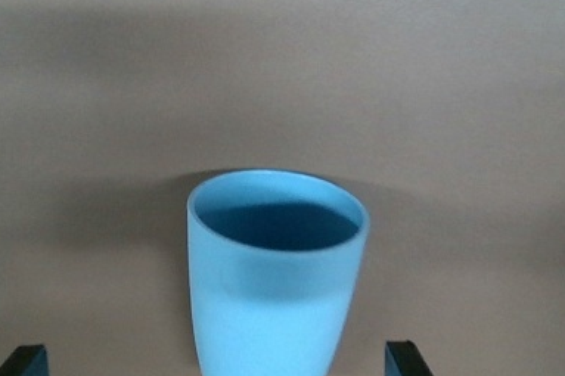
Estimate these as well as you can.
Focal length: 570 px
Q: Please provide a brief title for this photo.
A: Blue Cup Against a Plain Background
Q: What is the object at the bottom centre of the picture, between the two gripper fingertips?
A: A blue cup
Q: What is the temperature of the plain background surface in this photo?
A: The temperature of the surface cannot be determined from the photo.
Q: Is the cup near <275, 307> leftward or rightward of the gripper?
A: Right.
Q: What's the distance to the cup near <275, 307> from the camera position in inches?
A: 9.3 inches.
